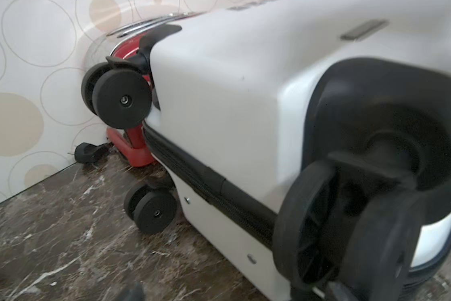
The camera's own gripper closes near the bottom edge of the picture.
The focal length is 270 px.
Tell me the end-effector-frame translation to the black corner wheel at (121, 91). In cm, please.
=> 11.1 centimeters left; 0.9 centimeters up; 19.6 centimeters forward
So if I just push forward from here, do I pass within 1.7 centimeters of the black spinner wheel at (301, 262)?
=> no
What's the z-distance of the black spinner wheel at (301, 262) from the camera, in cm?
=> 12.0 centimeters
